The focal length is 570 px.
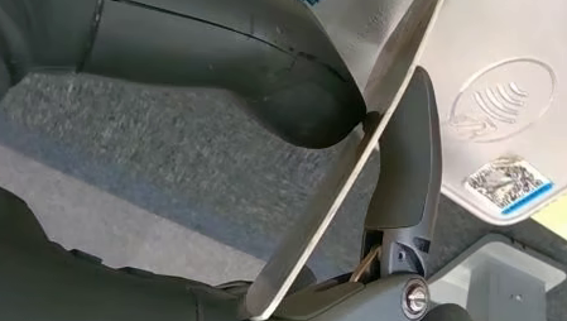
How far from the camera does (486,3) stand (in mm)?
150

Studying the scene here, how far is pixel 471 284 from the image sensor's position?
5.095ft

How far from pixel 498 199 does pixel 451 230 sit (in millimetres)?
1377

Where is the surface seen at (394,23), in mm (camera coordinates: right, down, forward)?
(32, -39, 159)

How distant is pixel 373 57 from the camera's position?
6.57 inches

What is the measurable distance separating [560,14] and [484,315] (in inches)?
56.57

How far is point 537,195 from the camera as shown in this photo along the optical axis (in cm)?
19.9

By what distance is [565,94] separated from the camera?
0.17 meters

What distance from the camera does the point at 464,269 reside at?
156.6 cm

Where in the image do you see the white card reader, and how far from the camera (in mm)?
[537,47], 157 mm

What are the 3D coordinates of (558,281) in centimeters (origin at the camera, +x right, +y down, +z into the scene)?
(81.9, 36.0, 158.6)

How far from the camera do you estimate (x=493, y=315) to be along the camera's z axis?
1.41m

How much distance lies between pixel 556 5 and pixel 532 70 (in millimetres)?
22

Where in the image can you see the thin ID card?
[379, 132]

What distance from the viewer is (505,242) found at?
148.4cm
